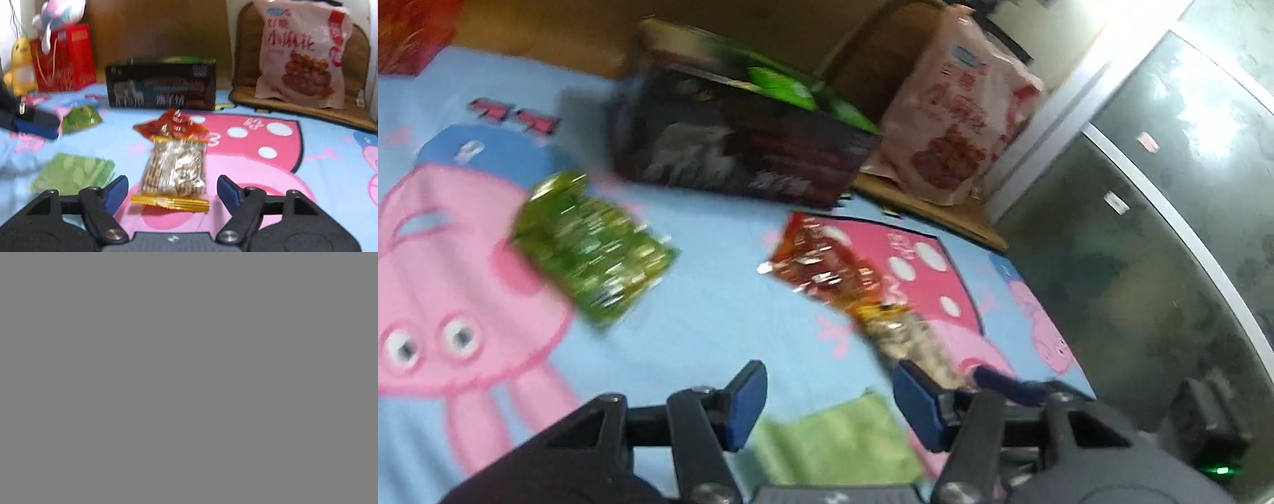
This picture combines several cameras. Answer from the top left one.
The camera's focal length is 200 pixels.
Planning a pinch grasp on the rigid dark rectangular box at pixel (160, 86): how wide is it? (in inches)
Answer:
Best guess: 3.2 inches.
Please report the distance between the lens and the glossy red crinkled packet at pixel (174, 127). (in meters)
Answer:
0.244 meters, roughly.
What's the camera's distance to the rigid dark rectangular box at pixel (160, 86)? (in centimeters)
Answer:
The depth is 30.4 centimeters.
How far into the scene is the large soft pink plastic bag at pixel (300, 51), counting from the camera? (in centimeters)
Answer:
It's 26.8 centimeters away.
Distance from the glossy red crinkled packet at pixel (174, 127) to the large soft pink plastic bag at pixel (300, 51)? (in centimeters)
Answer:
approx 26.5 centimeters
